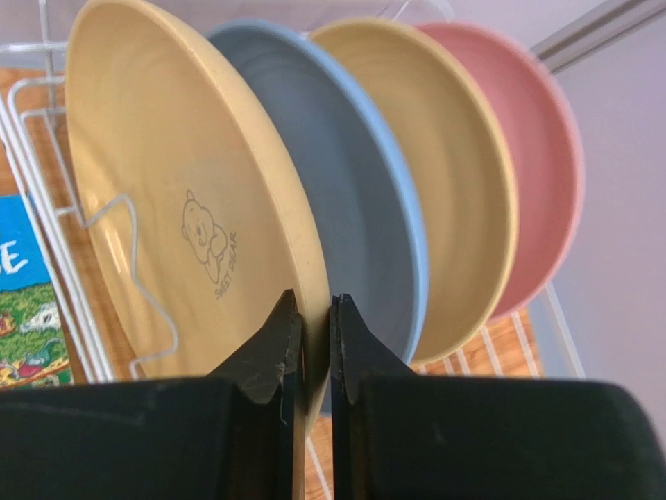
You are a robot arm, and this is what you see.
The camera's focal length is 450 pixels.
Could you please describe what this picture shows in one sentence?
A black gripper is holding the edge of a pale yellow plate with a bear drawing on it, in a white wire rack alongside blue, yellow and pink plates.
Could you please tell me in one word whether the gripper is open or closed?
Closed
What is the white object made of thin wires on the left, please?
A wire dish rack
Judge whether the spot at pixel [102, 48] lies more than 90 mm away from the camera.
Yes
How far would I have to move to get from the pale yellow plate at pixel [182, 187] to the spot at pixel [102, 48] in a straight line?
They're about 57 mm apart.
